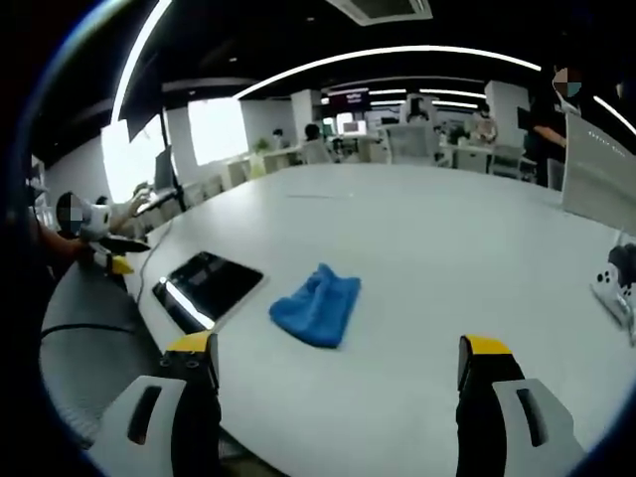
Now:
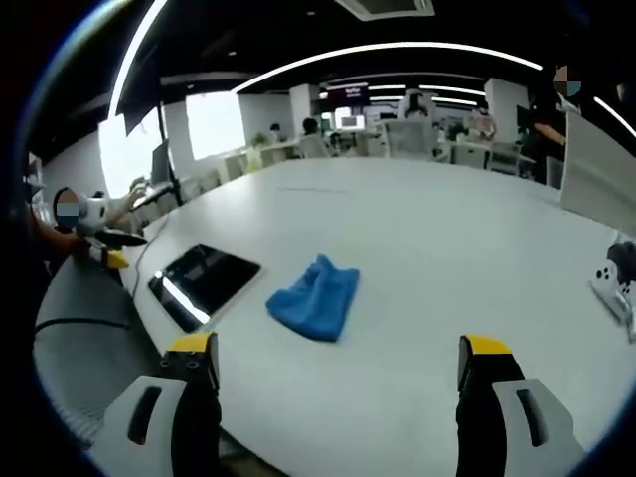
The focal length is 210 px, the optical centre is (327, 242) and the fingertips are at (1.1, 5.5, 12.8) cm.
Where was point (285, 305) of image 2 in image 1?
[287, 312]
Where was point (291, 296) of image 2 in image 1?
[293, 304]
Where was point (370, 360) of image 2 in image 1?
[370, 365]
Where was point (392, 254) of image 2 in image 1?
[392, 262]
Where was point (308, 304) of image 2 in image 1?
[309, 312]
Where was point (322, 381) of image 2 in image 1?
[323, 385]
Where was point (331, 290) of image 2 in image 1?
[332, 299]
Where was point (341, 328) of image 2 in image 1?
[342, 335]
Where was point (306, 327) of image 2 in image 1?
[308, 334]
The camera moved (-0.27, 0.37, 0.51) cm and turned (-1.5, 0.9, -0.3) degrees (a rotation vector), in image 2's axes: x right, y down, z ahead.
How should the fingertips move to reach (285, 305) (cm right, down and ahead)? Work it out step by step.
Same point in image 1: (287, 312)
Lens distortion: small
With the camera's turn undone = (287, 312) rotated by (1.5, -0.9, 0.3) degrees = (284, 306)
Parallax in x = 284 − 285 = -1 px, too small to triangulate
Depth by eye ≈ 23.3 cm
Right of the camera ≈ -4.9 cm
Down from the camera ≈ 7.3 cm
Offset = (right, down, depth) − fingertips = (-4.9, 7.3, 23.3) − (1.1, 5.5, 12.8) = (-6.0, 1.8, 10.5) cm
Between the fingers? no
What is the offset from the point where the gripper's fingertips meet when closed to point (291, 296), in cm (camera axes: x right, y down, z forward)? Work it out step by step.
Same point in image 1: (293, 304)
Lens distortion: small
With the camera's turn undone = (293, 304) rotated by (1.5, -0.9, 0.3) degrees = (290, 298)
Parallax in y = 298 − 296 = 2 px, too small to triangulate
Depth by eye ≈ 24.1 cm
Right of the camera ≈ -4.3 cm
Down from the camera ≈ 6.4 cm
Offset = (right, down, depth) − fingertips = (-4.3, 6.4, 24.1) − (1.1, 5.5, 12.8) = (-5.4, 0.9, 11.3) cm
Between the fingers? no
